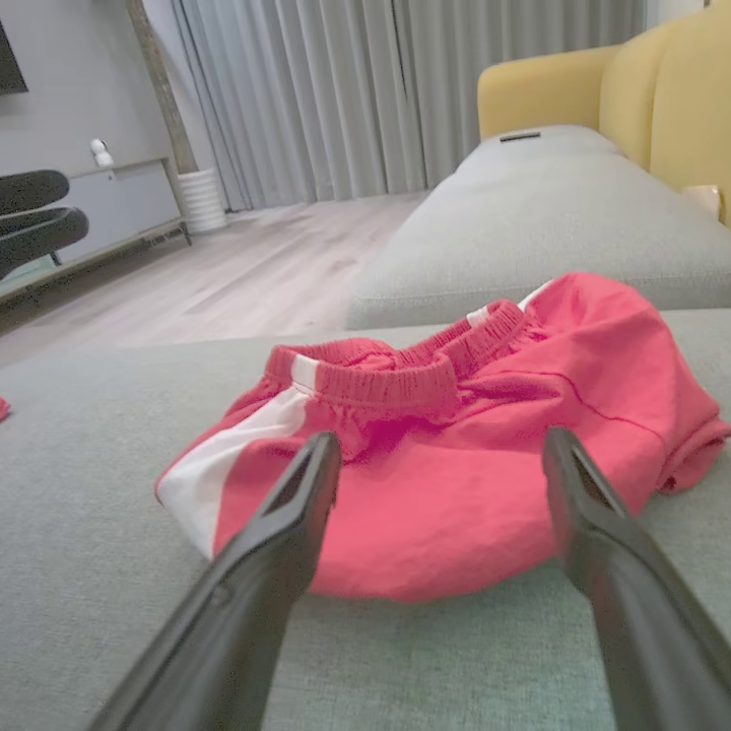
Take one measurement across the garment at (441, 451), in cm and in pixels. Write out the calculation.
Real size ≈ 22.4 cm
Edge pixels: (175, 518), (702, 387)
Size in pixels = sqrt((702 - 175)^2 + (518 - 387)^2) = 543 px
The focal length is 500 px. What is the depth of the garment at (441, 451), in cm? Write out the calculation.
Depth = focal length * real size / size in pixels = 500 * 22.4 / 543 = 20.6 cm
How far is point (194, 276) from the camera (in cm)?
234.5
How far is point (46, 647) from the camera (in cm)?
20.0
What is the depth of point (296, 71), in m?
3.47
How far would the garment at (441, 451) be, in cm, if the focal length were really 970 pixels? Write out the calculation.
Depth = focal length * real size / size in pixels = 970 * 22.4 / 543 = 40.0 cm
